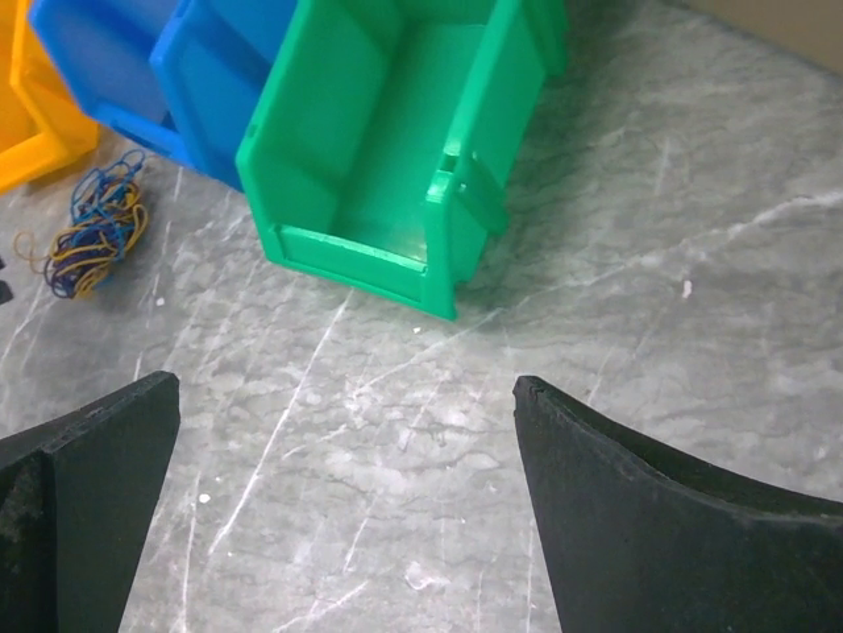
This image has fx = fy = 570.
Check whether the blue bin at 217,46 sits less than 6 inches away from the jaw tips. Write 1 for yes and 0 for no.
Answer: 0
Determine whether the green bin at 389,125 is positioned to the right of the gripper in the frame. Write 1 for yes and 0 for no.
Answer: 1
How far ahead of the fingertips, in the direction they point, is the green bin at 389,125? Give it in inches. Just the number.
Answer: 9
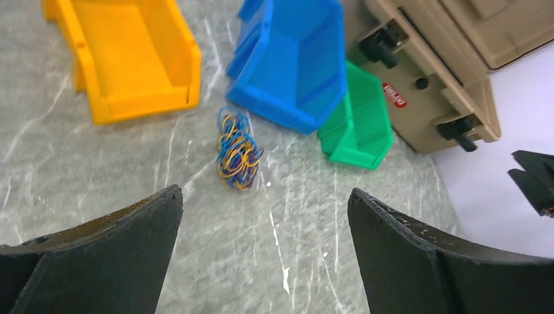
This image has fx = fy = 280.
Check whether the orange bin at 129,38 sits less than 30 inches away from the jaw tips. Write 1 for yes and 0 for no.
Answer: 1
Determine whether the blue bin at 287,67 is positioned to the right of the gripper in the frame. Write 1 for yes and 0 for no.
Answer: 1
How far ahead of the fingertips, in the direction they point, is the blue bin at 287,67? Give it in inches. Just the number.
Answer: 15
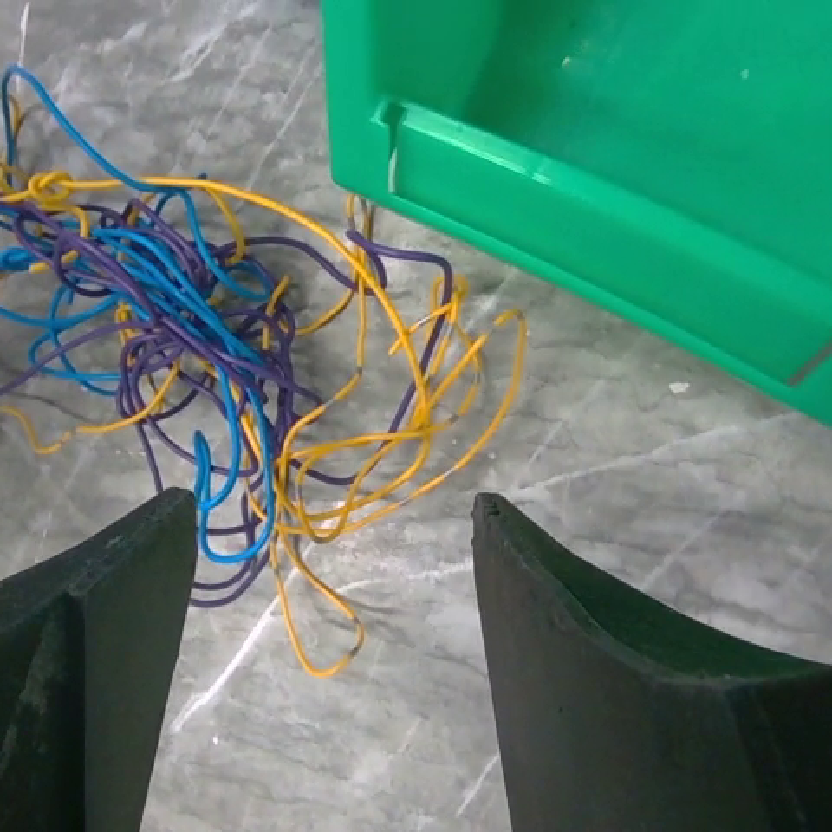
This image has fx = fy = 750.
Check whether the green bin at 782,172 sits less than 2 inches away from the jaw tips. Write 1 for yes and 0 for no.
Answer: 0
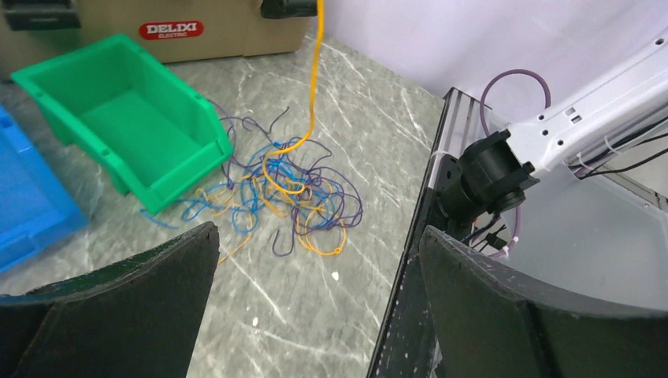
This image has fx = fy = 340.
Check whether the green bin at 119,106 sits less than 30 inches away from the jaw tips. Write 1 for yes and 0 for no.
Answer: 1
